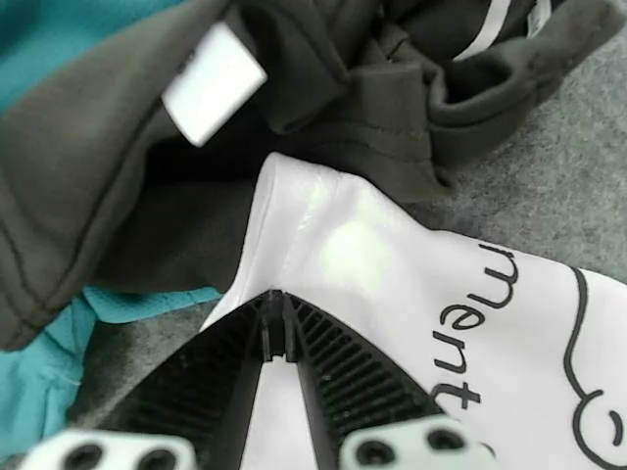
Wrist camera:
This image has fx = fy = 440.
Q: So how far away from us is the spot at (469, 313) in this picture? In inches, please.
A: 5.5 inches
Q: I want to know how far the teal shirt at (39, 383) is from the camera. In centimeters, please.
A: 11.8 centimeters
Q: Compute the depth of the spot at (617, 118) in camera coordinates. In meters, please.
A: 0.150 meters
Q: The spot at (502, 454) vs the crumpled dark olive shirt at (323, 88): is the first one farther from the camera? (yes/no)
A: Yes
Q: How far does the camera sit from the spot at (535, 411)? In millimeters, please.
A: 147 millimeters
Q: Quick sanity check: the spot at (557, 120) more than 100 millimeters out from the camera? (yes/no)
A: Yes
